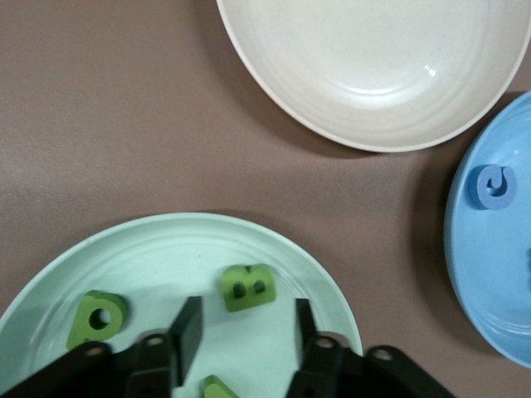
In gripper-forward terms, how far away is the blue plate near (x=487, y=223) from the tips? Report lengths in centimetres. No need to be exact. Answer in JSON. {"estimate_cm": 6}
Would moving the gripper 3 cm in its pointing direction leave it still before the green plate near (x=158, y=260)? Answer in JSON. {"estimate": false}
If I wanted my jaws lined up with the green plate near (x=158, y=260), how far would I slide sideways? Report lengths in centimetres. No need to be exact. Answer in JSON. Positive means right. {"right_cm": -5}
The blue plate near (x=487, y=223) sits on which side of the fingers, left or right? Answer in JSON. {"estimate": "right"}
